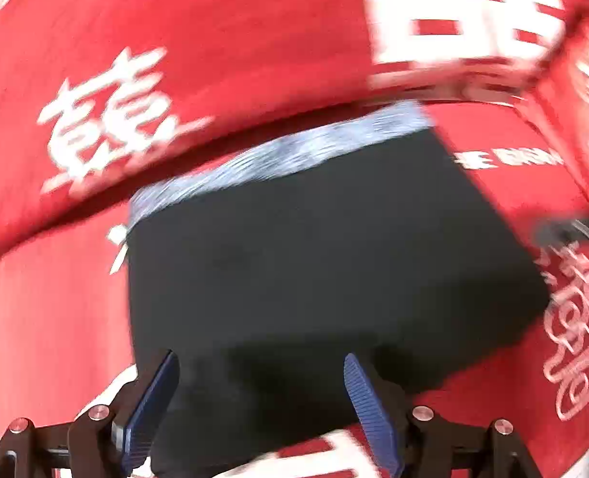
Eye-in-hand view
> What's the camera depth reading for pixel x=16, y=223? In cm, please. Answer in JSON.
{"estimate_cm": 28.0}
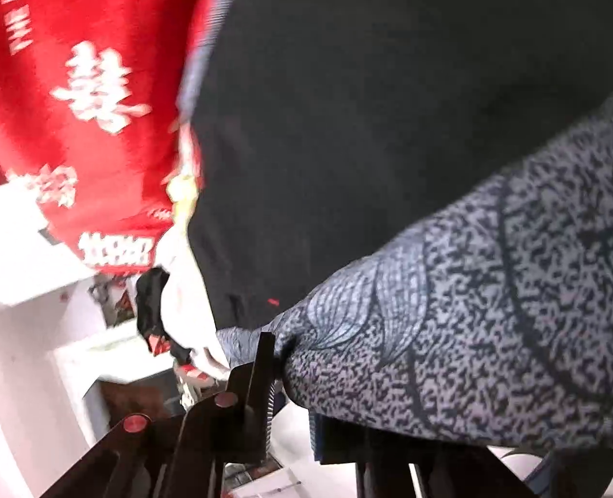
> What's the camera depth reading for pixel x=398, y=286? In cm, please. Answer in JSON.
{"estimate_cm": 7.4}
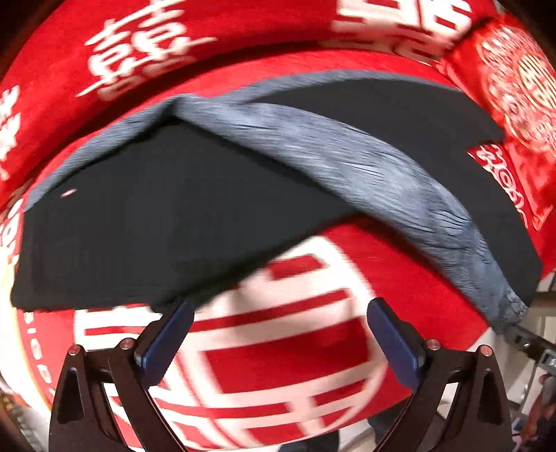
> What's the camera depth reading for pixel x=399, y=357? In cm, please. Answer in JSON.
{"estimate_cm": 6.6}
